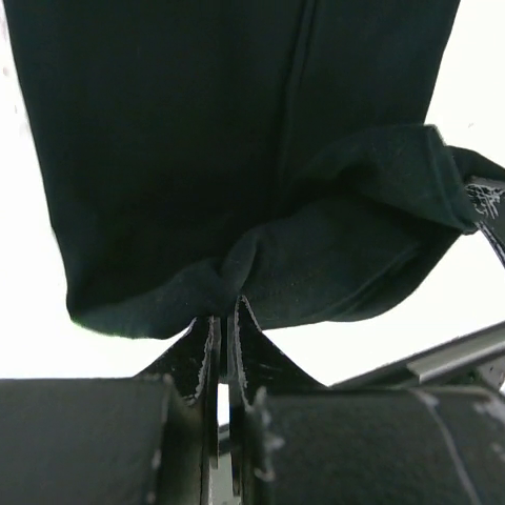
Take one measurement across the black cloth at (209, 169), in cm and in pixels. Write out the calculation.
True span ≈ 21.8 cm
Edge pixels: (41, 169), (502, 169)
Span in the image = 502 − 41 = 461 px
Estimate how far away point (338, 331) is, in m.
0.344
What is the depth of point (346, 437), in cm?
3.1
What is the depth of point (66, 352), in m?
0.237
